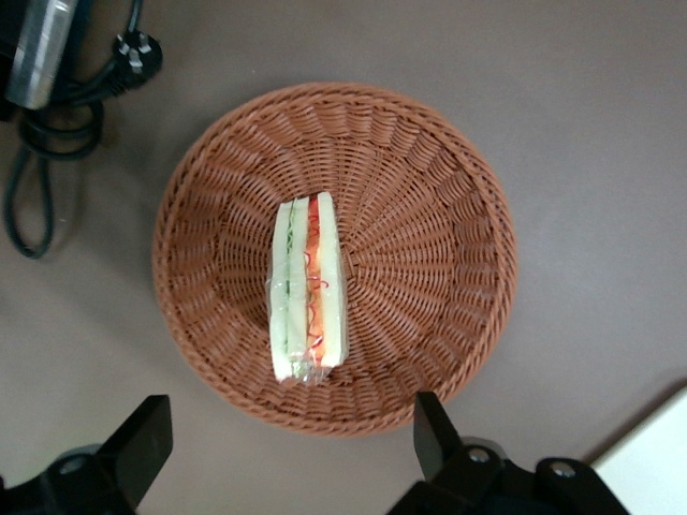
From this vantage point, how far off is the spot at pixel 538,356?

Close to 403 mm.

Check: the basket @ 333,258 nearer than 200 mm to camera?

No.

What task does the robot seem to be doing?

Picking or placing food

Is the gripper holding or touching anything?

No, the gripper's jaws are open and empty.

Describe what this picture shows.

A wrapped sandwich lies in a round woven basket on a grey surface, with black gripper jaws at the bottom and a coiled black cable with a plug at the upper left.

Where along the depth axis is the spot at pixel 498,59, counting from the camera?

348 mm.

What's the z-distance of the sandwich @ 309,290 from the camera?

I'd say 300 mm.

